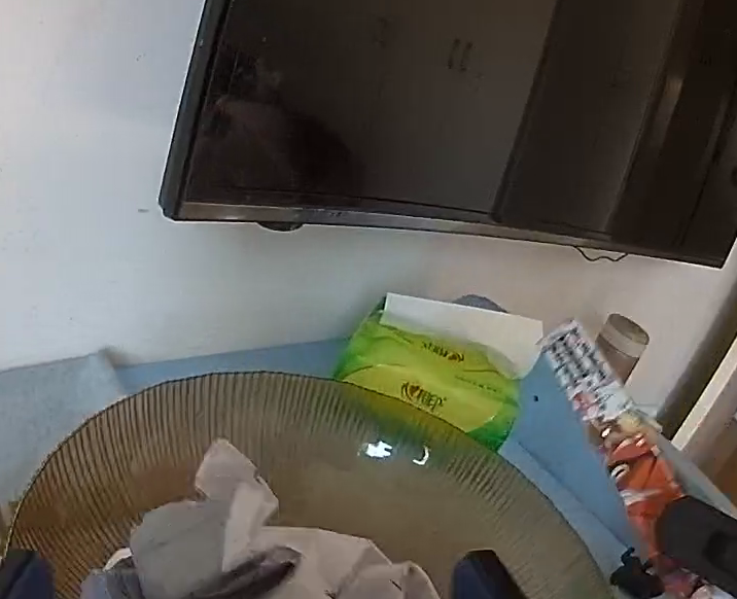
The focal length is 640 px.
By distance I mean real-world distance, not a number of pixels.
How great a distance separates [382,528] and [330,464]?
4.5cm

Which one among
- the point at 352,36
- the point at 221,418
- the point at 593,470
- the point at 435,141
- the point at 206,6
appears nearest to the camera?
the point at 206,6

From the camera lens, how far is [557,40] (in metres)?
0.37

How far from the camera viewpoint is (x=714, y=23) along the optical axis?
0.51 metres

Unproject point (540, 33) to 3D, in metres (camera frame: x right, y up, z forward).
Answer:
(0.109, 0.162, 0.352)

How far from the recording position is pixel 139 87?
1.048 ft

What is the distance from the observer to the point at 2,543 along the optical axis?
0.25 m

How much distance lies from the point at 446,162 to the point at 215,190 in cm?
14.6

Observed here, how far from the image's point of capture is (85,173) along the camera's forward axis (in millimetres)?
324

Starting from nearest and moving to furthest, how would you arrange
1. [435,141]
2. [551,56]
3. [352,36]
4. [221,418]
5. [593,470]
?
[352,36] < [221,418] < [435,141] < [551,56] < [593,470]

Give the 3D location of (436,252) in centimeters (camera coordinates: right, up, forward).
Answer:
(6.3, 4.4, 58.1)

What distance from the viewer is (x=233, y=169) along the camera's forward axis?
263mm

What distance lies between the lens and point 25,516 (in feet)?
0.64

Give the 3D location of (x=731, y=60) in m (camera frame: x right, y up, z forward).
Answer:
(0.404, 0.269, 0.575)

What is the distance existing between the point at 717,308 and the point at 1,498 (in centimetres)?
180.3

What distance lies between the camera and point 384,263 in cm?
53.8

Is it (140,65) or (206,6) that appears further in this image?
(140,65)

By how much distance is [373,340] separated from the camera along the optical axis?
0.45 metres

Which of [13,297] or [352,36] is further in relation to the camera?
[13,297]

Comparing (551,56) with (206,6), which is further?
(551,56)

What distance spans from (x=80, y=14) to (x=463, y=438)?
303mm

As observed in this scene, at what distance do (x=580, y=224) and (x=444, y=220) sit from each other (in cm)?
18.2

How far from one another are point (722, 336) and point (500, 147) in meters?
1.65
